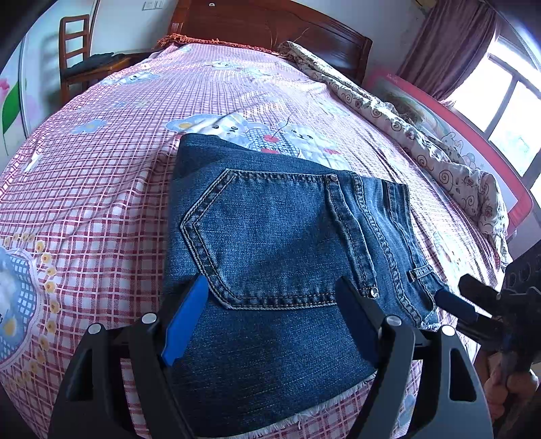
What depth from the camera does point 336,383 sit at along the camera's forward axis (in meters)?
0.090

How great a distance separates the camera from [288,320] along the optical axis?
10.9cm

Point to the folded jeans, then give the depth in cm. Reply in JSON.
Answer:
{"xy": [277, 256], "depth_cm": 13.2}

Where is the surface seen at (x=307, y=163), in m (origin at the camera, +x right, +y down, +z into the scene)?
(0.037, -0.063, 0.201)

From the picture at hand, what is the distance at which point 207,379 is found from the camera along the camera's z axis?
0.249 ft

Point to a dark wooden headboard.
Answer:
(271, 27)

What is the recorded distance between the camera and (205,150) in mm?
165

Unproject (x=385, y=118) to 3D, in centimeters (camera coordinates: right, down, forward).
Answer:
(46.5, -43.6, 66.4)

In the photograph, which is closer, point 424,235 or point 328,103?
point 424,235

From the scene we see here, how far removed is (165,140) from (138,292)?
18.9cm

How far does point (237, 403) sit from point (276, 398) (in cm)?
1.9

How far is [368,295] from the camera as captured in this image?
13.6 cm

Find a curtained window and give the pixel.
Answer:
(500, 87)

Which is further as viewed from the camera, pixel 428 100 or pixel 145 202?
pixel 428 100

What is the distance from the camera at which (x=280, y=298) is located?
116mm

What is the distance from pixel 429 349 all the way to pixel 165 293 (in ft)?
0.408

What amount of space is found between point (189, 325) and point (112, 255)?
0.092 meters

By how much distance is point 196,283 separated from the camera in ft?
0.309

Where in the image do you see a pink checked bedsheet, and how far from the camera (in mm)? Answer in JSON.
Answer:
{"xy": [102, 189], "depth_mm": 147}

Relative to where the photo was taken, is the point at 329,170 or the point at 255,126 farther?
the point at 255,126

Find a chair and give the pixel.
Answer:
(78,57)

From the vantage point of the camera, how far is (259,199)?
151mm

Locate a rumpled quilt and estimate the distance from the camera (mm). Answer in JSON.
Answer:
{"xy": [422, 141], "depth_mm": 588}
